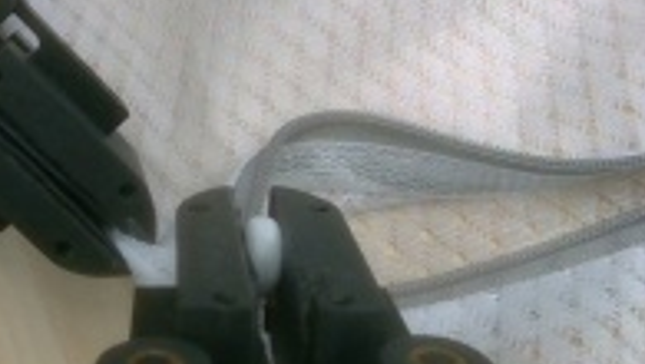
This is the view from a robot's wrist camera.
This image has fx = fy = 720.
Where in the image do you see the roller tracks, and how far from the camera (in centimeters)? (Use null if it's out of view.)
null
Give the pixel coordinates of the open zipper tracks. (Use null if it's out of view.)
[560, 186]
Distance from camera: which is greater, the spot at pixel [137, 332] or the spot at pixel [464, 120]?
the spot at pixel [464, 120]
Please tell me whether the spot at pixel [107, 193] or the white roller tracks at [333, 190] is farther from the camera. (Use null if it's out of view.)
null
